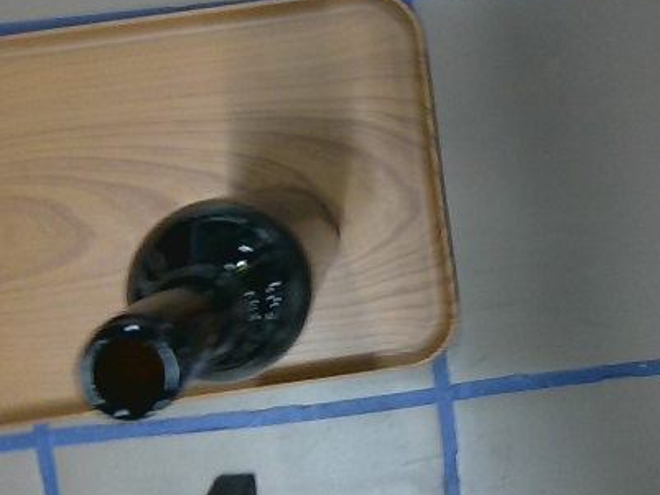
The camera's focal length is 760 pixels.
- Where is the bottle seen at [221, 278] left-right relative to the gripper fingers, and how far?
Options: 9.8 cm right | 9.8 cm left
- 9.8 cm left
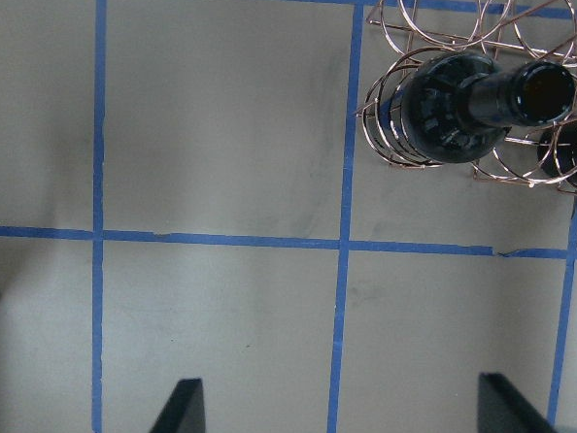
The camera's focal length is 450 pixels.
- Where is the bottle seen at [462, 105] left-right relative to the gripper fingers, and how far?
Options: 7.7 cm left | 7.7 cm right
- 7.7 cm right
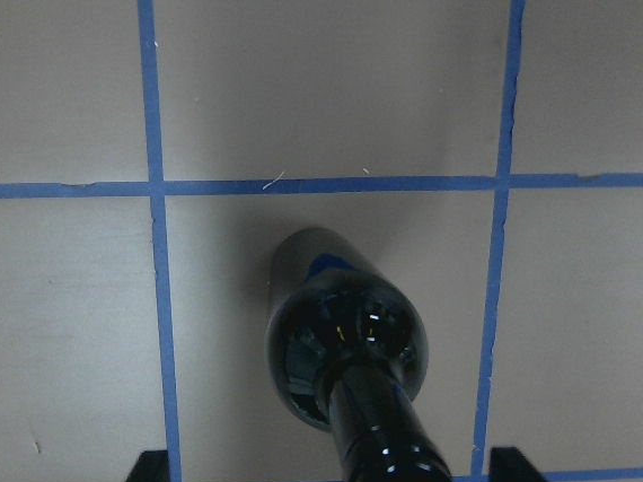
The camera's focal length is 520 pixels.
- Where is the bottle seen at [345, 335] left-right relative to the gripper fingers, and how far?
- 1.1 cm right
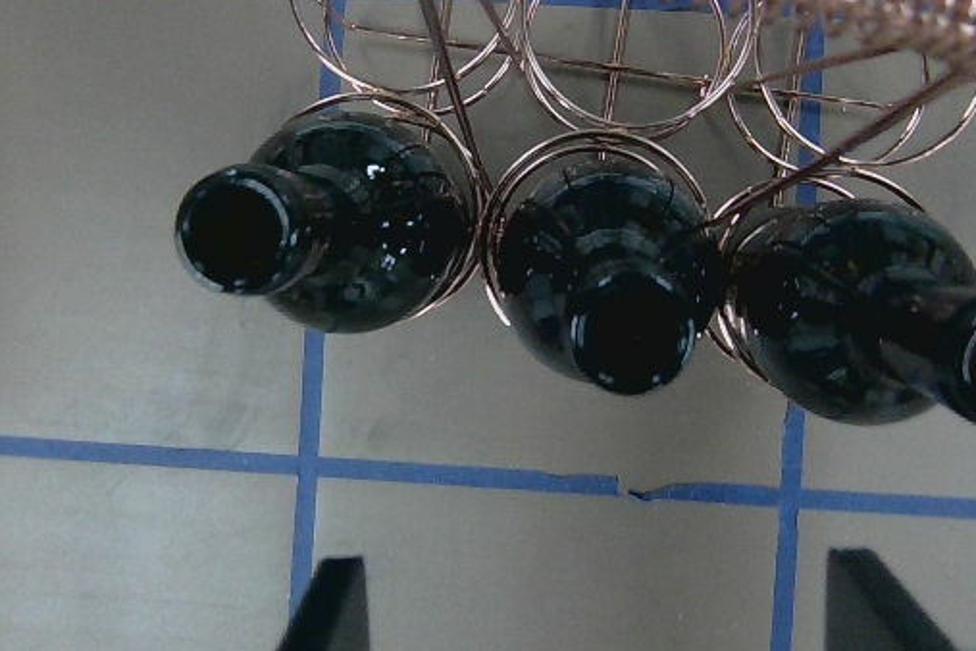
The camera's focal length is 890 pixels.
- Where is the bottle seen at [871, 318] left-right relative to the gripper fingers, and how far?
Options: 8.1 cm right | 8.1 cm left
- 8.1 cm right
